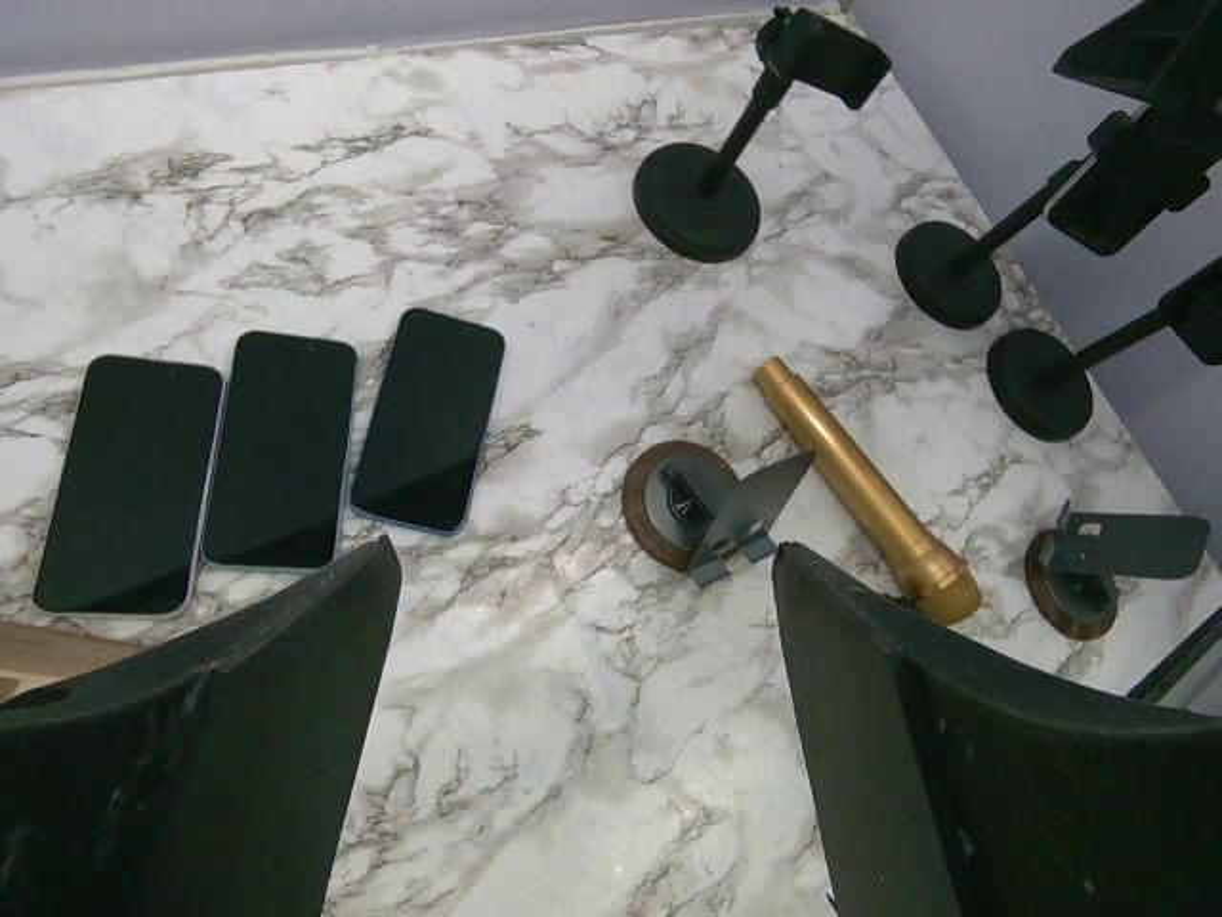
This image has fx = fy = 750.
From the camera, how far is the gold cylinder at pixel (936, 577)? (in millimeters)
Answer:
Looks like 525 millimeters.
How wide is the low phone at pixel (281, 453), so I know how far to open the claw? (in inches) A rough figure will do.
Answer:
My estimate is 3 inches.
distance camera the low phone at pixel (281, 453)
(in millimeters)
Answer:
433 millimeters or so.
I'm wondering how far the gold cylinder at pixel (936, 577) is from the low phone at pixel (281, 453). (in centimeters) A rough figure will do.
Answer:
About 44 centimeters.
